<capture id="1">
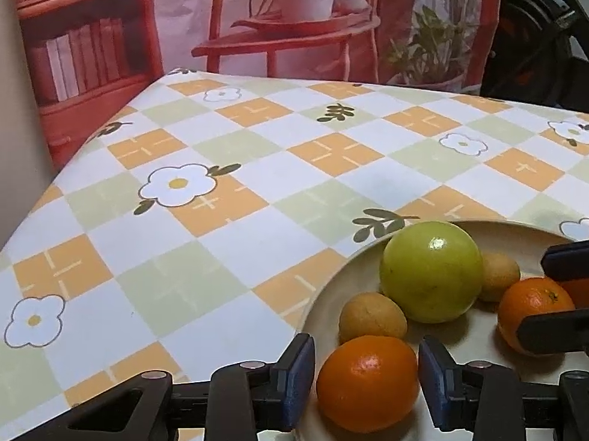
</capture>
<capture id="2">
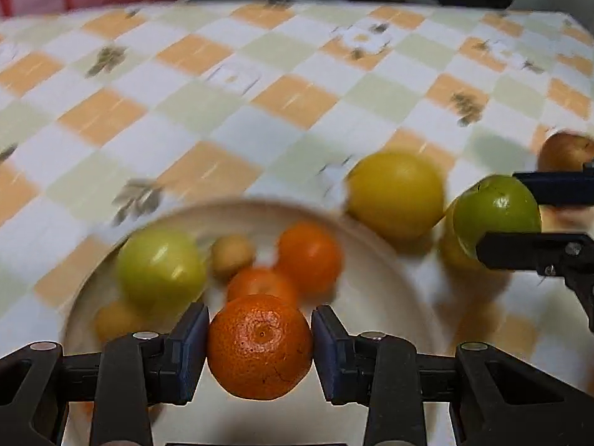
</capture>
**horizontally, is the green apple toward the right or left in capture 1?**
right

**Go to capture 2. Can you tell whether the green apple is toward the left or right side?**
left

